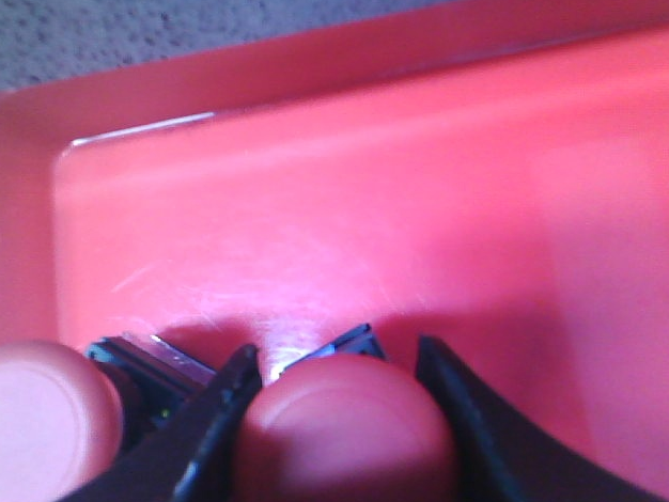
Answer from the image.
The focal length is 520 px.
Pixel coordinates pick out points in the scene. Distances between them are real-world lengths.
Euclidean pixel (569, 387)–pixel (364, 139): 108 mm
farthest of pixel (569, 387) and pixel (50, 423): Pixel (569, 387)
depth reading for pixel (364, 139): 193 mm
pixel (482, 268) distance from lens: 181 mm
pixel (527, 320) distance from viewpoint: 176 mm
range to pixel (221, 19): 145 mm
